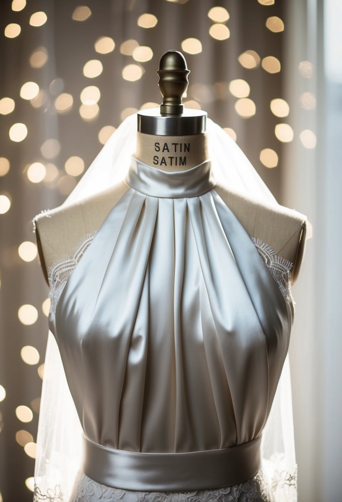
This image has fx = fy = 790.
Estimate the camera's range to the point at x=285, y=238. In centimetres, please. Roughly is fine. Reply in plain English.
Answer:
The point at x=285, y=238 has a depth from the camera of 117 cm.
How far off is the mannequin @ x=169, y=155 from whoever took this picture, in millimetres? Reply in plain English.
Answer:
The depth of the mannequin @ x=169, y=155 is 1125 mm.
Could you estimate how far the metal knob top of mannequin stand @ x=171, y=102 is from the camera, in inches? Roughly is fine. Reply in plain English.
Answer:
Relative to the camera, the metal knob top of mannequin stand @ x=171, y=102 sits at a depth of 44 in.
